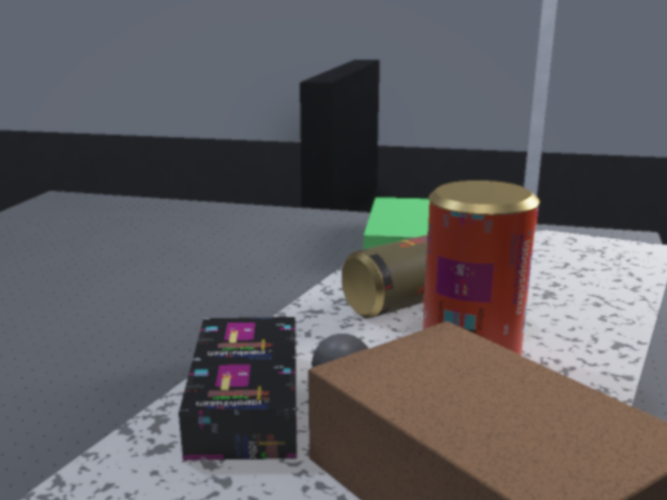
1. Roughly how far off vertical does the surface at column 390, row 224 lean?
90°
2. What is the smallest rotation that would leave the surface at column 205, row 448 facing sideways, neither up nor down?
0°
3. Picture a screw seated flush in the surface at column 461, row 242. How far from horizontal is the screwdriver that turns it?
0°
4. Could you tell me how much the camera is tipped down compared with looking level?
19°
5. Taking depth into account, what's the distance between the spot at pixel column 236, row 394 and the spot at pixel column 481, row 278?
16.3 cm
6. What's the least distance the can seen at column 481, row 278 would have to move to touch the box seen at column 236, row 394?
8.5 cm
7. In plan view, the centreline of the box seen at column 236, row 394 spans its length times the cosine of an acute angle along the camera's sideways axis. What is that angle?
87°
